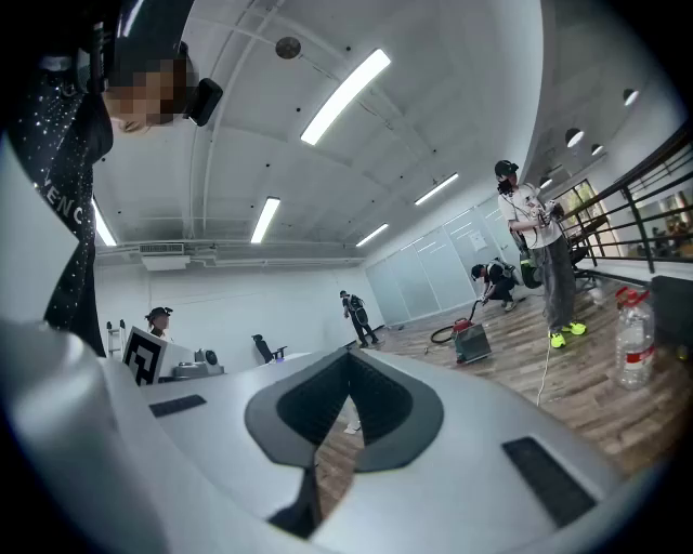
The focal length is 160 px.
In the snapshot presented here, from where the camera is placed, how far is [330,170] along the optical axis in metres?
3.305

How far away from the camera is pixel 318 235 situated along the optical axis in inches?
227.93

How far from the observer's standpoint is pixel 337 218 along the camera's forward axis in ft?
17.113

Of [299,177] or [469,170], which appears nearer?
[299,177]

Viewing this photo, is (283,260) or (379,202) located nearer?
(283,260)

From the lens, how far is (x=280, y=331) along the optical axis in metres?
4.037

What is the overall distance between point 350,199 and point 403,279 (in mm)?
3316

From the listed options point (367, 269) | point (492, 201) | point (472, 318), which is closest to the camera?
point (472, 318)

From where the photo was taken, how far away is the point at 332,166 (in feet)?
10.492

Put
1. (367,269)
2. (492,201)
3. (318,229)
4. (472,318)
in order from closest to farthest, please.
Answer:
(472,318), (492,201), (318,229), (367,269)

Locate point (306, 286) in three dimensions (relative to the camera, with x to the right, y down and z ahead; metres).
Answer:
(-1.310, 0.407, 5.110)

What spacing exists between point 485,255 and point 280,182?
561.0 cm

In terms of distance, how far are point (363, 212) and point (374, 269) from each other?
2387 millimetres

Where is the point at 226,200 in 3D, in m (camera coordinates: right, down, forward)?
(-2.582, -1.552, 2.850)

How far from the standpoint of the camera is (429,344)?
8.868ft

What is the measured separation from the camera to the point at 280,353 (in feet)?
11.906

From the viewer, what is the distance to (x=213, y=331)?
3.031 m

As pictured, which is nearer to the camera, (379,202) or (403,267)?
(379,202)

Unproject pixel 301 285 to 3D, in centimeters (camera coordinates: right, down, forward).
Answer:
(-145.7, 36.6, 500.1)

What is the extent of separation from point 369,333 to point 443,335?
6.755ft

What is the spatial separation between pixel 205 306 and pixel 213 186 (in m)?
2.684

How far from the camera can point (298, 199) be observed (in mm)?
3844

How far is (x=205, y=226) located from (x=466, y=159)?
705.5 cm
